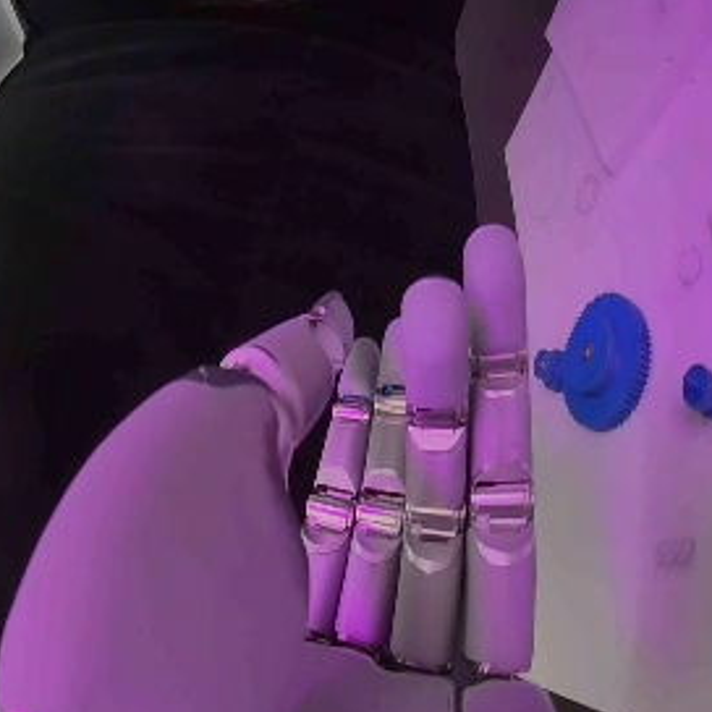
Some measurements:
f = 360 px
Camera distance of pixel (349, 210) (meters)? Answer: 0.78
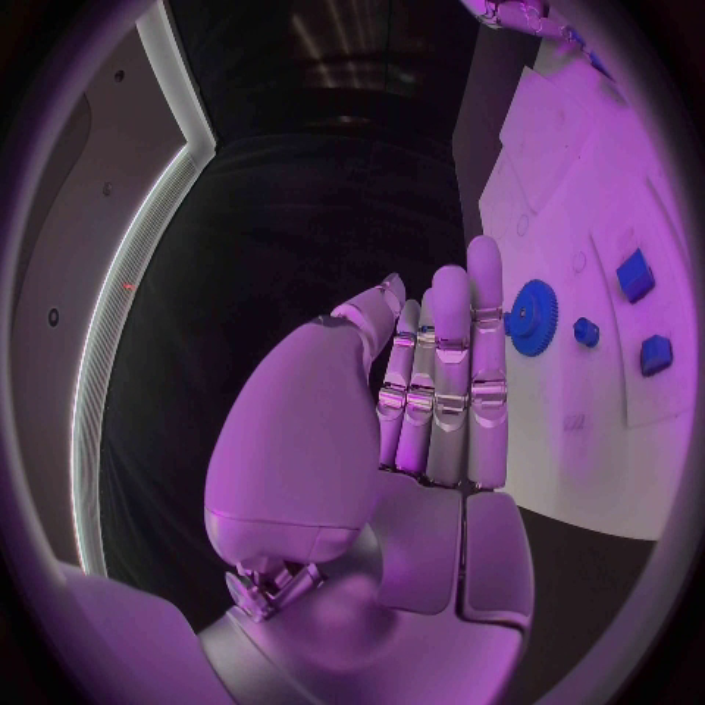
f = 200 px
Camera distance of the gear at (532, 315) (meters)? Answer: 0.14
